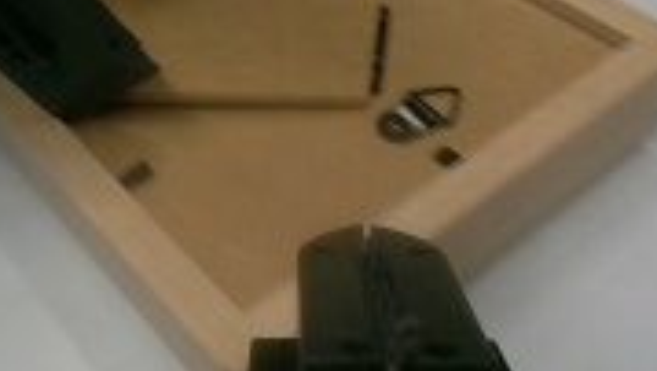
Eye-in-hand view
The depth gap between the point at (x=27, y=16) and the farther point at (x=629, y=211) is 3.5 cm.
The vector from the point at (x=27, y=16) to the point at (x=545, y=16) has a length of 11.0 cm.
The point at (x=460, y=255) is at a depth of 15.3 cm.
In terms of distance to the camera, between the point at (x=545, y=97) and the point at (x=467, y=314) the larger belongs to the point at (x=545, y=97).
